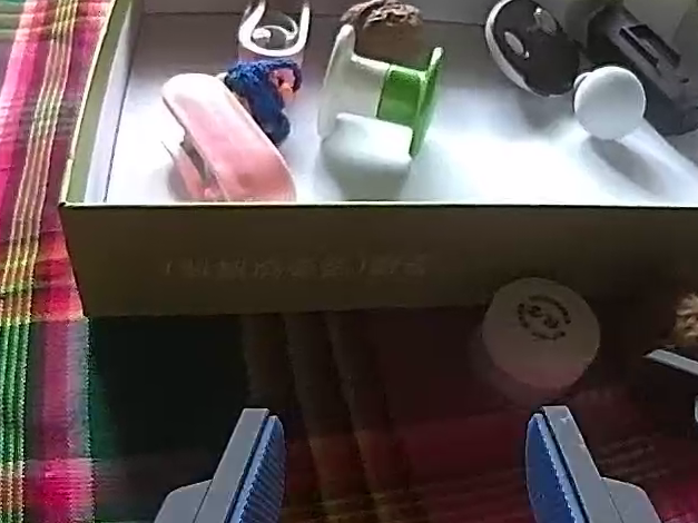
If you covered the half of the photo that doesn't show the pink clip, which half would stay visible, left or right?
Left
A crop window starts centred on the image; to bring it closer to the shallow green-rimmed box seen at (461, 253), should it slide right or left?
Right
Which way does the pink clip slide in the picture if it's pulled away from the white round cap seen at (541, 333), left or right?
Left
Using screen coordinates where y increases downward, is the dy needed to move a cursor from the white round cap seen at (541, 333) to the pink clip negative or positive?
Negative
